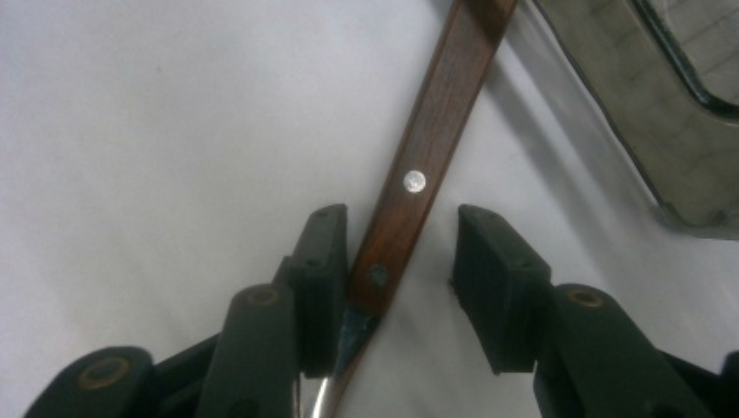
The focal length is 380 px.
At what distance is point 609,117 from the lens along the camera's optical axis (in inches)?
4.17

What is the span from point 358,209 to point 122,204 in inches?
2.74

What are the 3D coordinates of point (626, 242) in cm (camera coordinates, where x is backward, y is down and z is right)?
(-10.9, 1.0, 7.5)

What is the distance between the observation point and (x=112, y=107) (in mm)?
111

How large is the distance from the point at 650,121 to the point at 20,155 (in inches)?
6.85

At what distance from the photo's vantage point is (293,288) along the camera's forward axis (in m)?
0.067

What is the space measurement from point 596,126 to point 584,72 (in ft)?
0.053

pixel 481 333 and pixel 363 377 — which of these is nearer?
pixel 481 333

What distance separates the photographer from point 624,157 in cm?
10.9

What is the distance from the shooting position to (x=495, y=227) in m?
0.082

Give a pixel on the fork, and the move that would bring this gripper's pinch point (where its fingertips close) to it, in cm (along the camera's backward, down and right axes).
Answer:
(424,164), offset (1.2, -1.8, 0.6)

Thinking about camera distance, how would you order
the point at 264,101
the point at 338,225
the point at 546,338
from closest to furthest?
the point at 546,338, the point at 338,225, the point at 264,101

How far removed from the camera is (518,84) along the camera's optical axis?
109 mm

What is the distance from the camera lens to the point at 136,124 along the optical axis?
11.1 cm

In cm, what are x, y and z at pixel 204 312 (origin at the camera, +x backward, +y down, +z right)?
(-11.1, 3.1, -4.8)

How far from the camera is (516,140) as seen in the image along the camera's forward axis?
11.0cm

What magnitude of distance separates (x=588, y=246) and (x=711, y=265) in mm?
36

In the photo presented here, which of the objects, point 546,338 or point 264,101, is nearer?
point 546,338
